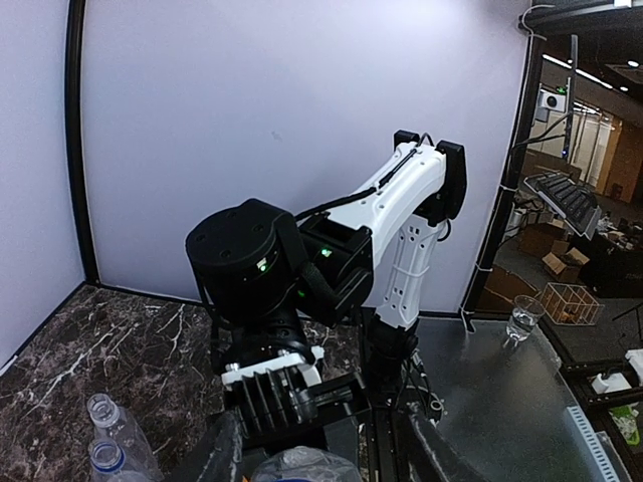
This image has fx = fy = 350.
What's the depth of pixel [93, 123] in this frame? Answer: 66.9 centimeters
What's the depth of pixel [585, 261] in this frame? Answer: 263.8 centimeters
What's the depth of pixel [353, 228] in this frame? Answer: 31.1 centimeters
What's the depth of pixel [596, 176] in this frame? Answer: 355.2 centimeters
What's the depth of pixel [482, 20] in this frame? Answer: 53.9 centimeters
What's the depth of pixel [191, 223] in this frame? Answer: 77.0 centimeters
